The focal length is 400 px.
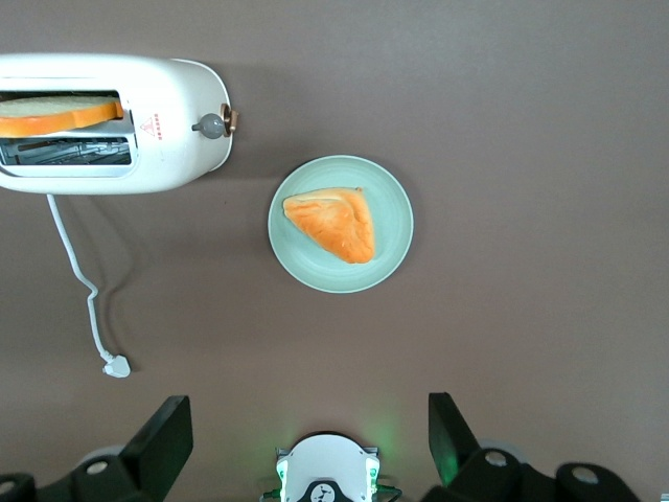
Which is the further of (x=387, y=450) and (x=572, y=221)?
(x=387, y=450)

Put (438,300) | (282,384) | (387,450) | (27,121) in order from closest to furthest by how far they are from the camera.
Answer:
(27,121), (438,300), (282,384), (387,450)

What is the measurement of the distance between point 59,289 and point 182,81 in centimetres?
43.0

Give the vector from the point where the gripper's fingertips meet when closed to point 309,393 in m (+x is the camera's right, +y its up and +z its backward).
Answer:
(-0.040, -0.190, -0.534)

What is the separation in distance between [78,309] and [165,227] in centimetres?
21.0

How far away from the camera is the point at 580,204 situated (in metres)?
0.562

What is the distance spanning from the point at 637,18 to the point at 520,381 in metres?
0.538

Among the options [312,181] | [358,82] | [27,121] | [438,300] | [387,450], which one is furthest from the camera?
[387,450]

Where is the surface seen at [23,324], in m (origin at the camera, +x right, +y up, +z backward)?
(-0.507, -0.117, -0.641)

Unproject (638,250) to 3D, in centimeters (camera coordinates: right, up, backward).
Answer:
(44.0, 0.2, -58.7)

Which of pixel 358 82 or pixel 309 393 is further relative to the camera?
pixel 309 393

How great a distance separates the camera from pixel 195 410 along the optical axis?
2.309ft

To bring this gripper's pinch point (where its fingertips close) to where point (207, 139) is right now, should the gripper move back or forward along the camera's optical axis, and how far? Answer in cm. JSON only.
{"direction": "forward", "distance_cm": 26.1}

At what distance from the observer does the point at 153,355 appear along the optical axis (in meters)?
0.662

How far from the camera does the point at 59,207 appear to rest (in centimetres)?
56.9

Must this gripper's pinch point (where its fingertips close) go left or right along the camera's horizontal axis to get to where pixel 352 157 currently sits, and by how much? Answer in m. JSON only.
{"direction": "right", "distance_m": 0.027}

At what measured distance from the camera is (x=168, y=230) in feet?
1.907

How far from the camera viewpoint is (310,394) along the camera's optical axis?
689 mm

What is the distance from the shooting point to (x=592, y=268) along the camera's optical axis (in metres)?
0.598

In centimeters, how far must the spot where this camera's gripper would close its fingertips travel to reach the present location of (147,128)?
32.2

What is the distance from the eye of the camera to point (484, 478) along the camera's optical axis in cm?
8.7

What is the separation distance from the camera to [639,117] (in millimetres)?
518

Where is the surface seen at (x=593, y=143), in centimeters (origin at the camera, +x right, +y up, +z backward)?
(33.8, 14.4, -53.1)

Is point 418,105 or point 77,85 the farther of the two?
point 418,105

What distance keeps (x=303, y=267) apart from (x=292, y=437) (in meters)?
0.344

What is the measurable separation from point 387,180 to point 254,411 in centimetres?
46.2

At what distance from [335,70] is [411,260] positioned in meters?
0.281
